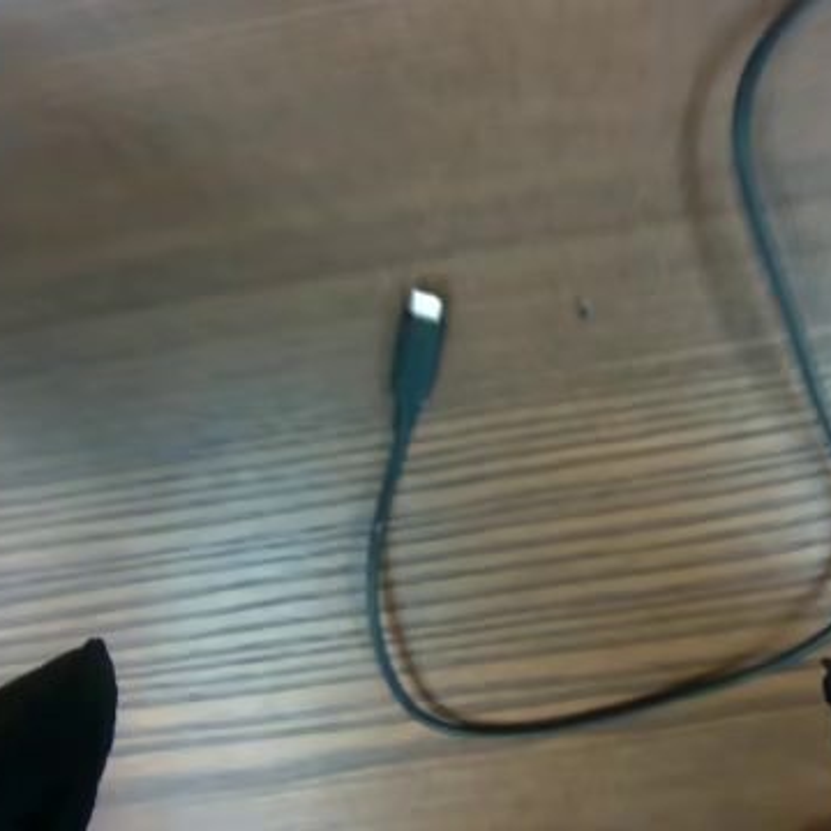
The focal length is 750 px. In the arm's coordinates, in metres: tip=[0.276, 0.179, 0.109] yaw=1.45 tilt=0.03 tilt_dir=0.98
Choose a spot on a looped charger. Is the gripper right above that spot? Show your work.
Looped charger: at (412, 347)
Spot straight below the gripper: (466, 349)
Offset right in the image ≈ -0.014 m
Offset up in the image ≈ 0.001 m
Image right, in the arm's axes = (cos(yaw), sin(yaw)) = (cos(1.45), sin(1.45)) = (0.121, 0.993)
Image up, in the arm's axes = (-sin(yaw), cos(yaw)) = (-0.993, 0.121)
Move = offset right × image right + offset up × image up = -0.014 × (0.121, 0.993) + 0.001 × (-0.993, 0.121) = (-0.003, -0.014) m
New position = tip + move = (0.276, 0.179) + (-0.003, -0.014) = (0.273, 0.165) m
Distance to move = √((-0.003)² + (-0.014)²) = 0.014 m
Lined up (within 0.02 m)? 0.014 < 0.02, so yes
